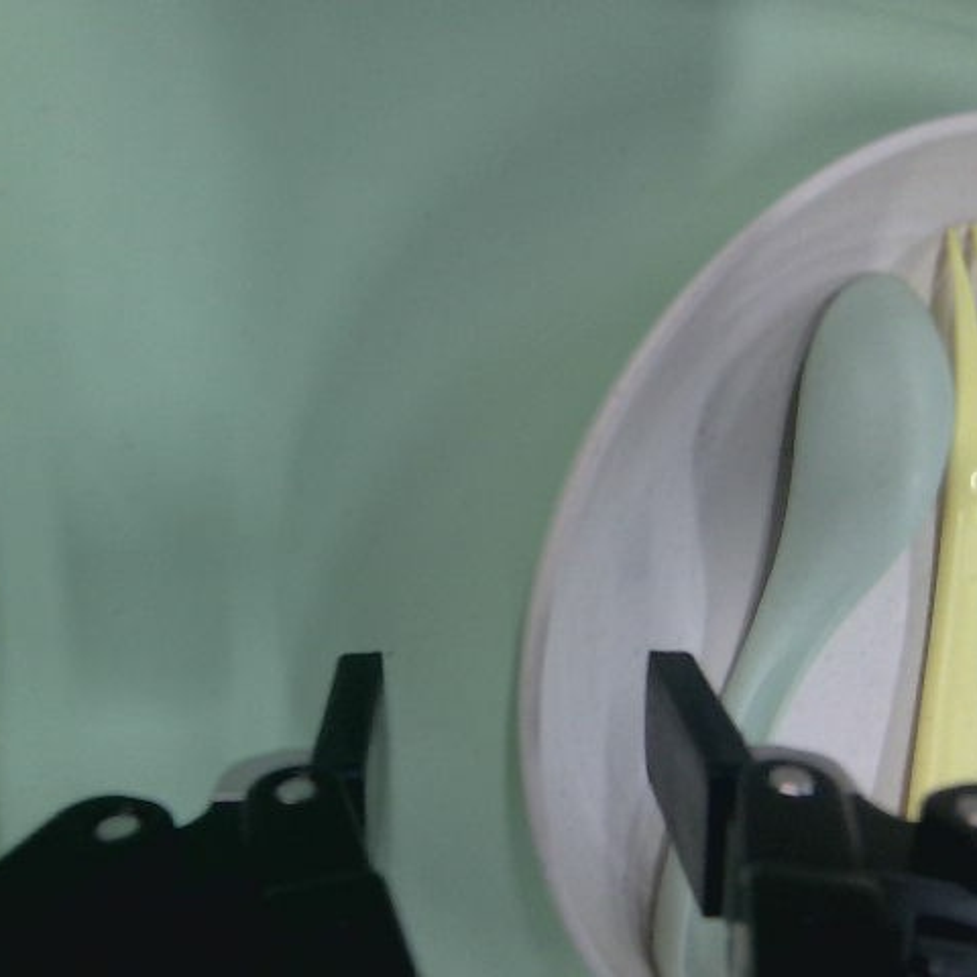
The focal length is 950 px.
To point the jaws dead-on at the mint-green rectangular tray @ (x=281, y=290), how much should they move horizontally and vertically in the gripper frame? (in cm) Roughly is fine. The gripper should go 4 cm to the left and 7 cm up.
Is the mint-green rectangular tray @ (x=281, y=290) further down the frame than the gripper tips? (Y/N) N.
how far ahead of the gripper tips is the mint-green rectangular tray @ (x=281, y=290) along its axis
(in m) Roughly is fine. 0.01 m along the approach axis.
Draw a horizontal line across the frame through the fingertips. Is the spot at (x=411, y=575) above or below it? In the frame, the spot at (x=411, y=575) is above the fingertips.
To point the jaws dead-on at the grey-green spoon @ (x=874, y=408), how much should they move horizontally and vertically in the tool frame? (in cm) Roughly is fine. To center the grey-green spoon @ (x=874, y=408) on the tool axis, the gripper moves 7 cm to the right and 5 cm up.
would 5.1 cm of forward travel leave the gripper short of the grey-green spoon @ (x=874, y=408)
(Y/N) N
